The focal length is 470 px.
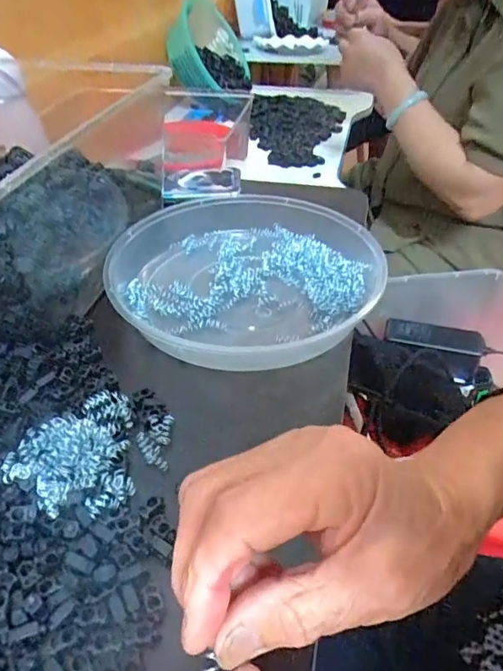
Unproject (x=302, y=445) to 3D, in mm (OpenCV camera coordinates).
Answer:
(18, 39, 169)

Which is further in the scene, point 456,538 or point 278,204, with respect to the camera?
point 278,204

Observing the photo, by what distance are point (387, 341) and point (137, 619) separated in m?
0.509

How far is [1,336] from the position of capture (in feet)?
1.129

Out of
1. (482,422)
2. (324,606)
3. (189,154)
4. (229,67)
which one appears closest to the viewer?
(324,606)

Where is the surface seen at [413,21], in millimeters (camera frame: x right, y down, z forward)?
(555, -1077, 1631)

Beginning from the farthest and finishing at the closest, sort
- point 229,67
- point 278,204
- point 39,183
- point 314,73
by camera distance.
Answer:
point 314,73 → point 229,67 → point 278,204 → point 39,183

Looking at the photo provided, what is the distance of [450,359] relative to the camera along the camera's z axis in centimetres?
64.7

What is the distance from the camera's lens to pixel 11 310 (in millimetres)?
328

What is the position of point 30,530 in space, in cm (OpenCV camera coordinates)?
(-11.7, 10.3, 25.0)

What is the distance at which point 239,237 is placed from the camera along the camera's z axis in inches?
19.52

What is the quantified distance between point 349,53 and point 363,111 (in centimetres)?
43.1

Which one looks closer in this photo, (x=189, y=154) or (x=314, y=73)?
(x=189, y=154)

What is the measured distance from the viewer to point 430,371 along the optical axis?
60.3 cm

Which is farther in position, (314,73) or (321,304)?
(314,73)

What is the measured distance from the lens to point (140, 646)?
219 mm

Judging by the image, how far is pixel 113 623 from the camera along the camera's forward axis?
0.224m

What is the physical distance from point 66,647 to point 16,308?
0.695 ft

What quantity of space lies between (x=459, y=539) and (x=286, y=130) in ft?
3.266

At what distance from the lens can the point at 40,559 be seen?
9.66 inches

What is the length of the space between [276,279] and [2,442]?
25.9 cm

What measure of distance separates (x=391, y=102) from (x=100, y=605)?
3.067 ft

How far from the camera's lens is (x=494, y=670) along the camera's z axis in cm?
26.2
